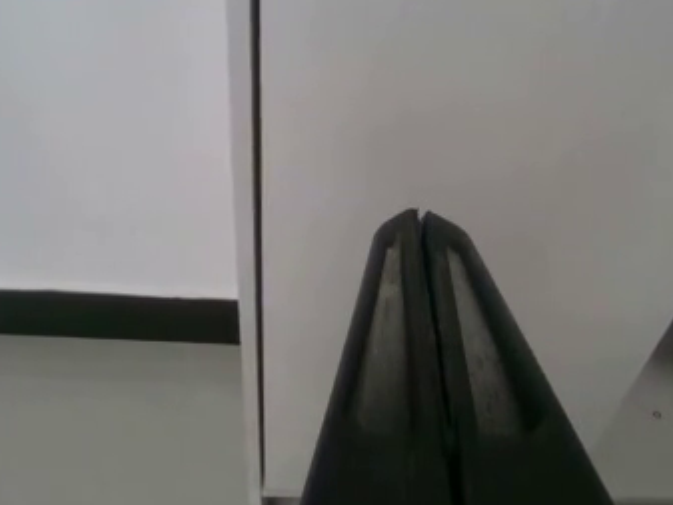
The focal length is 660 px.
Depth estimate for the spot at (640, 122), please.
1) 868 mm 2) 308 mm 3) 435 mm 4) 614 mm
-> 2
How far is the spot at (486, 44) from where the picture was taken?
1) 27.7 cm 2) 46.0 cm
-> 1
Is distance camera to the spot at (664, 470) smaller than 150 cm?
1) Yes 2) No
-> 1
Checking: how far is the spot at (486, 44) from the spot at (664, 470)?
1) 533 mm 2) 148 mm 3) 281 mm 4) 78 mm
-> 1
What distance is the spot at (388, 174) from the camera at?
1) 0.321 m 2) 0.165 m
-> 1
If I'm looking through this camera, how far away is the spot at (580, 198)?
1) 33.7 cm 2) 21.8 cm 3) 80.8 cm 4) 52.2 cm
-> 1
